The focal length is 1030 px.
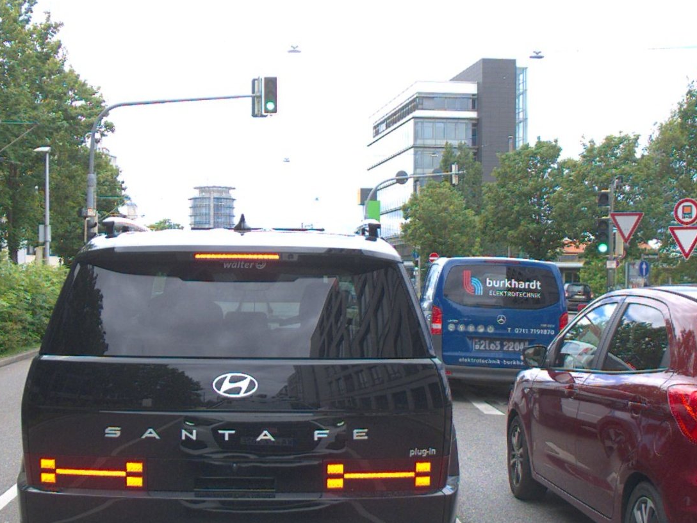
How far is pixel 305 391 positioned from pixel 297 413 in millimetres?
87

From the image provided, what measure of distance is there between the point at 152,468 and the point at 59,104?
152 feet

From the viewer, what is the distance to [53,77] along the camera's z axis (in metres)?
47.4

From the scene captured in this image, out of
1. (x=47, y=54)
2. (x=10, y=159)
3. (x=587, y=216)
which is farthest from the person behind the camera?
(x=587, y=216)

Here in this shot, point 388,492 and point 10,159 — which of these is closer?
point 388,492

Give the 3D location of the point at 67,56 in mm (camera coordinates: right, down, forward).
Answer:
(-13499, -9410, 49057)

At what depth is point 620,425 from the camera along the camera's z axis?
5.51 metres

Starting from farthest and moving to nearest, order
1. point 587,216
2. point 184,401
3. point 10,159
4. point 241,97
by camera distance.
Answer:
point 587,216 → point 10,159 → point 241,97 → point 184,401

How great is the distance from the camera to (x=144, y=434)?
3771mm

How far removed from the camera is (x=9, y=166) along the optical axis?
135 feet

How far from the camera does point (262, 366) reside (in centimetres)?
382

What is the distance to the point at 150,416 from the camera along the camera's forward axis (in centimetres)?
366

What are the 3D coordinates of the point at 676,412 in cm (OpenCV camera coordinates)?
(158, 70, 511)

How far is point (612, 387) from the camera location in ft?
18.8

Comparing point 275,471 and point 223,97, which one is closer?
point 275,471

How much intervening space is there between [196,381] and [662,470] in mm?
2400

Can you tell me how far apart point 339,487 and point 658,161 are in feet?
202

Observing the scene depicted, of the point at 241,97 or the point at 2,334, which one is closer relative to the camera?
the point at 2,334

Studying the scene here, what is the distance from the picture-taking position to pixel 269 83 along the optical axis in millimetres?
26500

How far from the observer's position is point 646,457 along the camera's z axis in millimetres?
5213

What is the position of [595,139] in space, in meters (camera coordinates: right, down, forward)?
(13.84, -6.54, 59.33)

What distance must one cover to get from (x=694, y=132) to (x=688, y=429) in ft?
200

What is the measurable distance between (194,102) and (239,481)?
78.7 ft
